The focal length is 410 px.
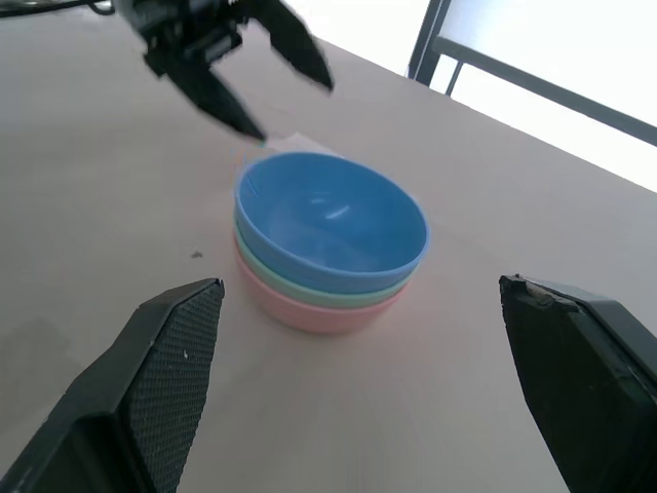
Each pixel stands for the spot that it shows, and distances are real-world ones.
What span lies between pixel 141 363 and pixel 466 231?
1.397 ft

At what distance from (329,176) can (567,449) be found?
276 mm

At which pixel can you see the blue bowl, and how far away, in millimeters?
(330, 218), 339 millimeters

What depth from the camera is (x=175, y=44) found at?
0.822 feet

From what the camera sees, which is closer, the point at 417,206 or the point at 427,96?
the point at 417,206

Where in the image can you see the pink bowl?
(308,316)

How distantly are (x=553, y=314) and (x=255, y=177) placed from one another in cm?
23.4

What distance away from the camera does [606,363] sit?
0.206ft

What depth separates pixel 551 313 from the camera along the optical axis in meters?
0.08

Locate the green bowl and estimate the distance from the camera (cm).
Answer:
(307, 293), 23.9 cm

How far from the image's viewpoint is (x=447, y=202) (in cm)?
48.1

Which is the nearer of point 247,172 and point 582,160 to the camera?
point 247,172

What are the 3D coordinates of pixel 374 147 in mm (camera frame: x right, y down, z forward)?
(69, -133, 544)

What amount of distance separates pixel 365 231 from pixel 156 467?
277 millimetres

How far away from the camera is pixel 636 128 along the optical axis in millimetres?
847

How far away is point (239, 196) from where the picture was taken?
0.25 meters

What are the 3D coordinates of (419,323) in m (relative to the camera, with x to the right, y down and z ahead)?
(0.079, 0.063, 0.331)

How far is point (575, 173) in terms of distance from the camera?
0.63 meters

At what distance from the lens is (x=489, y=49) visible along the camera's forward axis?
92.9 cm

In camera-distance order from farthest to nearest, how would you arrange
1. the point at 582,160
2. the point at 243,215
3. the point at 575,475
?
1. the point at 582,160
2. the point at 243,215
3. the point at 575,475
